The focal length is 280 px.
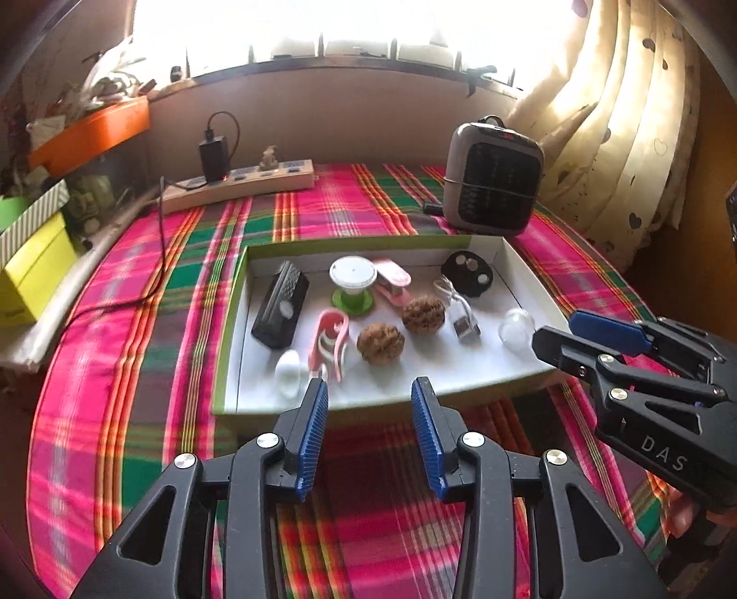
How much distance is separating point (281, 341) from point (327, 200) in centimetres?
24.7

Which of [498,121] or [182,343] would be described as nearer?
[182,343]

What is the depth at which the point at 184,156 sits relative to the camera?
1.416ft

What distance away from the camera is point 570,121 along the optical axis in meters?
0.355

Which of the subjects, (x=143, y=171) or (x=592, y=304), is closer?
(x=592, y=304)

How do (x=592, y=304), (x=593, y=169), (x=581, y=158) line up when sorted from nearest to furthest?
(x=592, y=304)
(x=581, y=158)
(x=593, y=169)

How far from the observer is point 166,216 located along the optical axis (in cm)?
33.5

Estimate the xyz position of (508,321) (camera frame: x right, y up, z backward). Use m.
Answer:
(0.106, -0.006, -0.197)

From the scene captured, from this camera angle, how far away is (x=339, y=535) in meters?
0.114

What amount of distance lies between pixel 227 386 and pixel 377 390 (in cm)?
9.2

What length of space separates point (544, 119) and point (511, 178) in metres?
0.367

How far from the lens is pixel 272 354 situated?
18.6 centimetres

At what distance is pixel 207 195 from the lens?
0.347 metres

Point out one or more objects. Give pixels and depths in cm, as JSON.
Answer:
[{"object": "shallow white cardboard tray", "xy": [465, 387], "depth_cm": 13.8}]

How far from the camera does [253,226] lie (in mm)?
306

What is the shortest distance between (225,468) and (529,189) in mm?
357

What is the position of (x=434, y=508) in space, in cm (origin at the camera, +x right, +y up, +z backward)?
(3.6, -10.6, -12.6)

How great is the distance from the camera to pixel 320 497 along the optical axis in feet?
0.419
